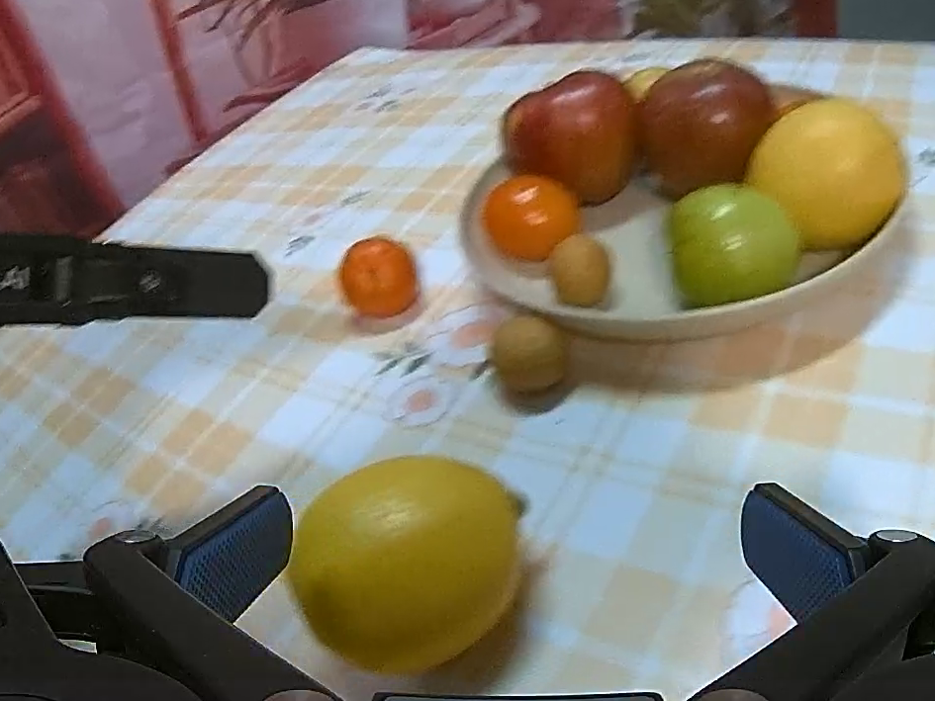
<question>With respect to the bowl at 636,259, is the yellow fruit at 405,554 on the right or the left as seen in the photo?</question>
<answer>left</answer>
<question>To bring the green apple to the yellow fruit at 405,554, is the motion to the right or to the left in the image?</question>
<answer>left</answer>
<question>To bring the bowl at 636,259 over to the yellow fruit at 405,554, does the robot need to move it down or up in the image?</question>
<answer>down</answer>
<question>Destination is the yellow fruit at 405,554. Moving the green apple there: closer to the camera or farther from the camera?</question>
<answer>closer</answer>
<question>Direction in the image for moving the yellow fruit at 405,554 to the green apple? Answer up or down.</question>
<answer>up</answer>
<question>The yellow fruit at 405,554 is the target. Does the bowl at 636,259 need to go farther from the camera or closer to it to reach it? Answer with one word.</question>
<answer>closer</answer>
